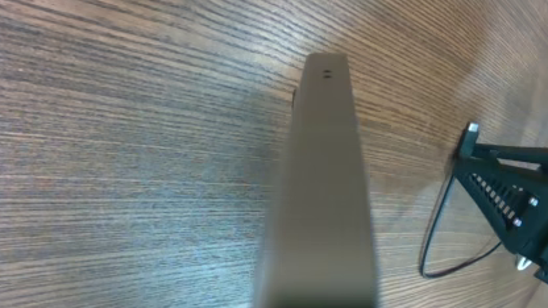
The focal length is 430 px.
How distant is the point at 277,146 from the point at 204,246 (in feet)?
0.199

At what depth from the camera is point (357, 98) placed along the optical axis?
9.15 inches

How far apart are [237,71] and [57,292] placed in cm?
11.4

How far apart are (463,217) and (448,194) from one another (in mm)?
64

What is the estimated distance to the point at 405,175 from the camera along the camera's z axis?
30.0 cm

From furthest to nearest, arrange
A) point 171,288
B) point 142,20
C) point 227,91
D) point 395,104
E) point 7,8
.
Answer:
point 395,104 → point 171,288 → point 227,91 → point 142,20 → point 7,8

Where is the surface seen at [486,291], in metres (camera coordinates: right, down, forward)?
(0.314, 0.203, 0.585)

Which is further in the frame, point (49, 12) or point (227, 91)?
point (227, 91)

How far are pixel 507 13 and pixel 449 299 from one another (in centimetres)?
34.8

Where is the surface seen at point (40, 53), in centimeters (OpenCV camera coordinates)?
(-7.0, -3.0, 14.1)

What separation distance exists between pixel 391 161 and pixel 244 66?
14.0 cm

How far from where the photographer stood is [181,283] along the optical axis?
0.215 meters

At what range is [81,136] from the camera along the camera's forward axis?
158 mm

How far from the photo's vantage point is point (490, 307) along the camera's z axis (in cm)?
64.6

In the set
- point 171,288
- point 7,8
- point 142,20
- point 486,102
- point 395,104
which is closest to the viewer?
point 7,8

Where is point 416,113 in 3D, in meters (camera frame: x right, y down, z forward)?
(0.095, -0.027, 0.275)

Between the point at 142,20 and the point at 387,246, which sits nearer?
the point at 142,20

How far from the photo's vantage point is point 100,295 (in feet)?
0.624

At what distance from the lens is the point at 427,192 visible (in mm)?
333

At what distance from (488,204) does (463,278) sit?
0.742ft

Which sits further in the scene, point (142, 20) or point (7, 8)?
point (142, 20)

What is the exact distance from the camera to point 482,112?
33.2 cm

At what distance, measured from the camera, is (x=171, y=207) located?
0.192 meters
